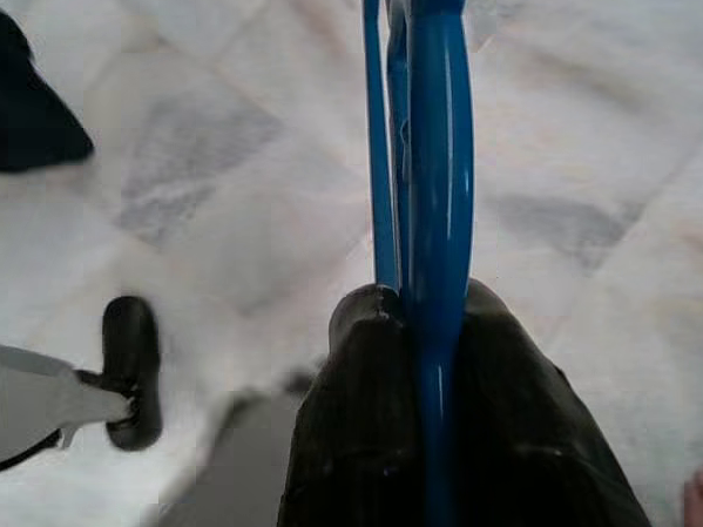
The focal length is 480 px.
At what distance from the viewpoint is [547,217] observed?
655mm

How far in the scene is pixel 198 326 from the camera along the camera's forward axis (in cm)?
62.7

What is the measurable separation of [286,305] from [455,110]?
57.5 centimetres

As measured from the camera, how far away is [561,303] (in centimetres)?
63.7

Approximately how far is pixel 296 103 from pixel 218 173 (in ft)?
0.49

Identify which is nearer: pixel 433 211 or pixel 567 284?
pixel 433 211

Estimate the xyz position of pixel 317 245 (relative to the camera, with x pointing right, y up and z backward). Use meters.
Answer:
(-0.046, 0.024, -0.640)

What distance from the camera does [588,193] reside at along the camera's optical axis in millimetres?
663

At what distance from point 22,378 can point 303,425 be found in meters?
0.43

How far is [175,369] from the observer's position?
618mm

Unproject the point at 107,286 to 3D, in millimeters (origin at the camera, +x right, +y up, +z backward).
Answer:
(-333, -32, -636)

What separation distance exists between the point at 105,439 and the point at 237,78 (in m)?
0.52

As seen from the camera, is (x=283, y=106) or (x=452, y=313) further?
(x=283, y=106)

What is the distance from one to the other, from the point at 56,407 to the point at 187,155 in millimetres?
367

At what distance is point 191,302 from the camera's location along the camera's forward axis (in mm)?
632

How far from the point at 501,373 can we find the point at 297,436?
28 millimetres

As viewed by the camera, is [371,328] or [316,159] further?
[316,159]

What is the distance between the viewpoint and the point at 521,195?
2.158 ft

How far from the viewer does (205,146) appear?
66.1 cm

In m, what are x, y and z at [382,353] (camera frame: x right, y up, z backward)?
(0.004, -0.013, -0.066)

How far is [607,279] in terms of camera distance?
2.110 ft
